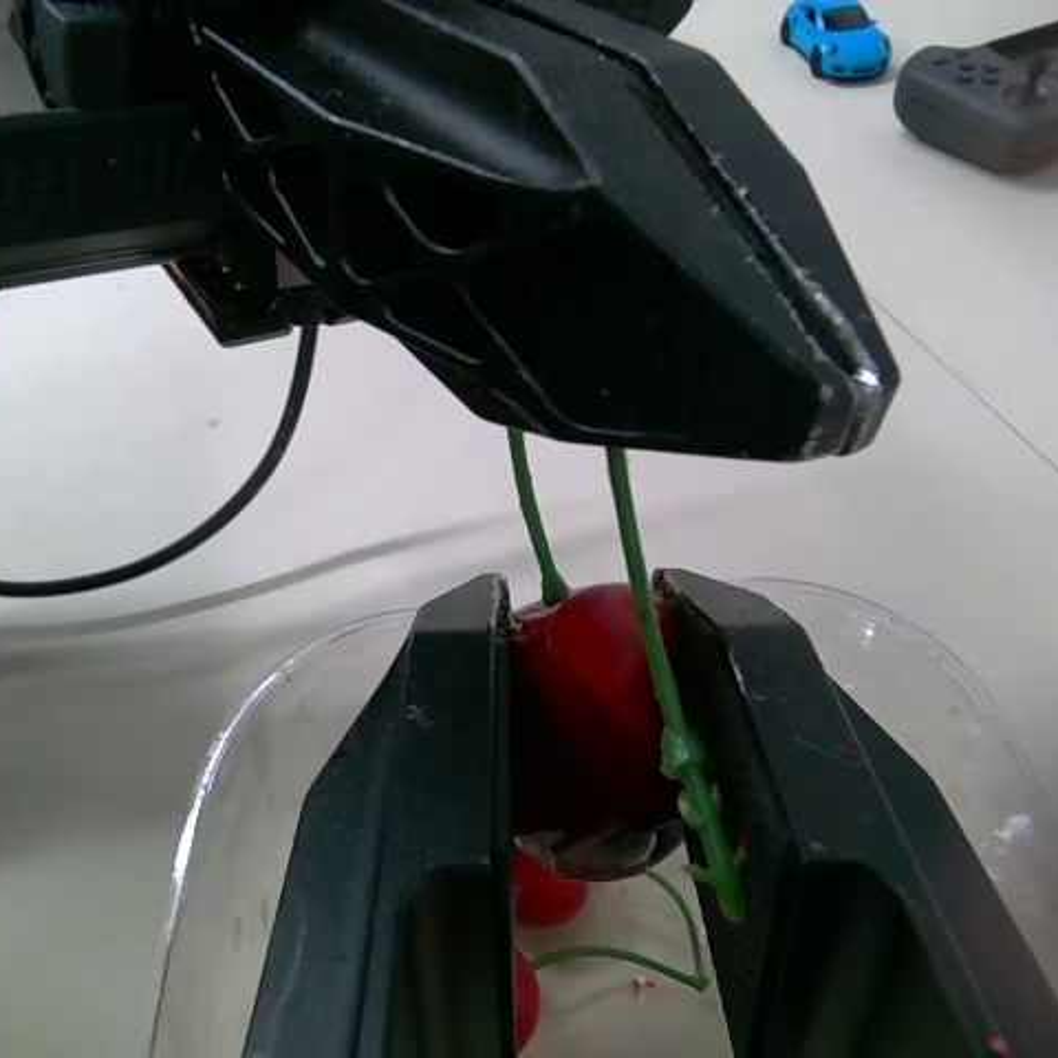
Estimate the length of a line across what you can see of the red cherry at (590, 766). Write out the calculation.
True size ≈ 2.8 cm
Edges: (573, 594), (602, 877)
Apparent size = √((602 - 573)² + (877 - 594)²) = 284 px
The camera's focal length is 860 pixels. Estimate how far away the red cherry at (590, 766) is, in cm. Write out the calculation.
Depth = focal length × true size / apparent size = 860 × 2.8 / 284 = 8.5 cm
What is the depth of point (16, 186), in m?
0.102
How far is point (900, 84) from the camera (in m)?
0.437
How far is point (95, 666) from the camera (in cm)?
27.8
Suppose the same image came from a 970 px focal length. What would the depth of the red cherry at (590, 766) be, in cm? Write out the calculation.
Depth = focal length × true size / apparent size = 970 × 2.8 / 284 = 9.6 cm
